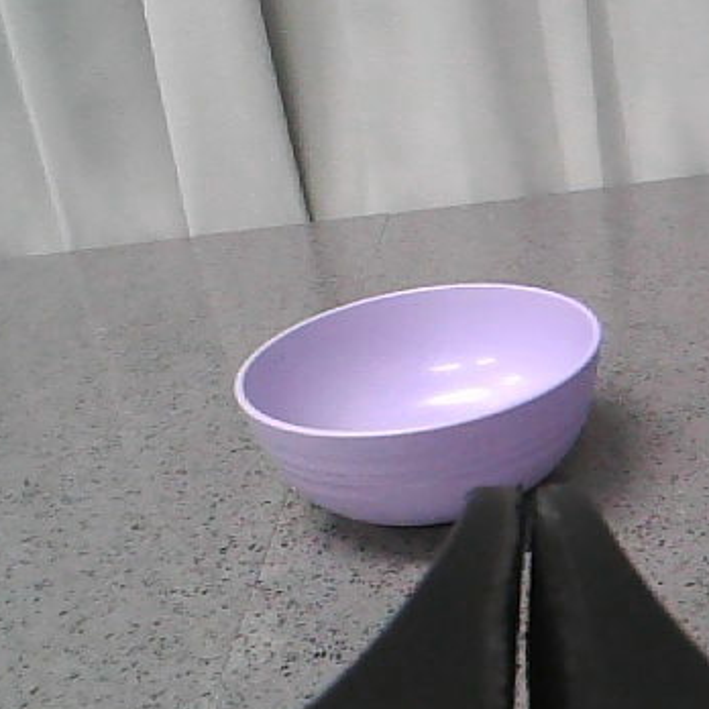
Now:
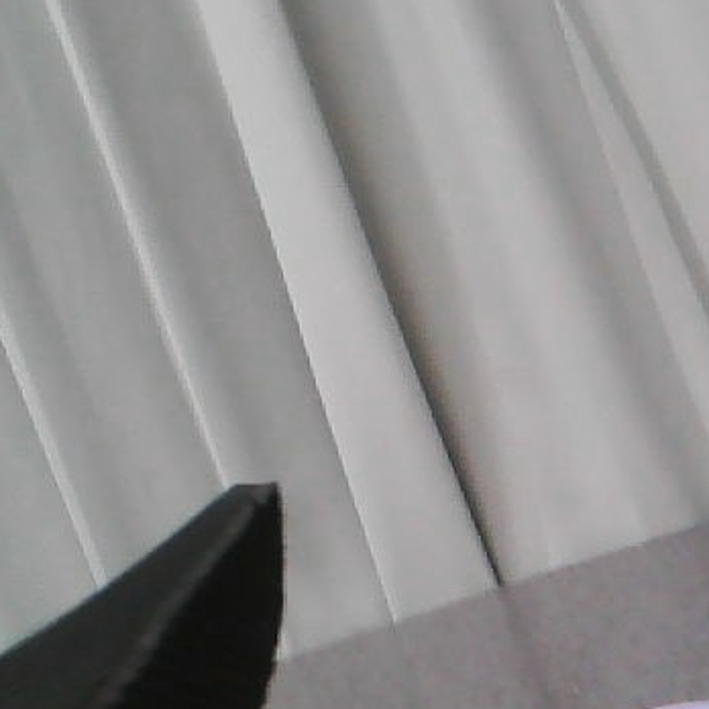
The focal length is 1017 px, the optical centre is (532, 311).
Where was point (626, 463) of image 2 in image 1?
[466, 121]
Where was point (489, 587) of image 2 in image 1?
[299, 222]
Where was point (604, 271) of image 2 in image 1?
out of view
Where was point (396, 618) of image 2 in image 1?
[192, 232]
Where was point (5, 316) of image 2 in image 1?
out of view
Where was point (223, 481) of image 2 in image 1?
[14, 44]
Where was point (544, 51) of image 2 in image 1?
out of view
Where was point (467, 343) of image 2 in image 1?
out of view
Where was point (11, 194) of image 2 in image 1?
out of view
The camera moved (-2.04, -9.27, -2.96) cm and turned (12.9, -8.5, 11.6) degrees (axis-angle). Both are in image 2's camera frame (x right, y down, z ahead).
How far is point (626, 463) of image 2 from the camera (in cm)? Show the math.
Match in image 1: (466, 121)
Lens distortion: small
Corrected for the turn = (466, 121) rotated by (-12.9, 8.5, -11.6) degrees = (603, 353)
Parallax in y = 353 - 463 = -110 px
Pixels from centre = 353 - 311 = 42 px
Depth = (focal length * move down - pixels from centre * move ahead) / parallax = (1017 * (-9.27) - 42 * (-2.96)) / (-110) = (-9427.59 - (-124.32)) / (-110) = -9303.27 / (-110) = 84.6 cm
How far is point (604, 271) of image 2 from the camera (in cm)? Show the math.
Match in image 1: out of view, so can't triangulate
Estimated depth: about 82.3 cm
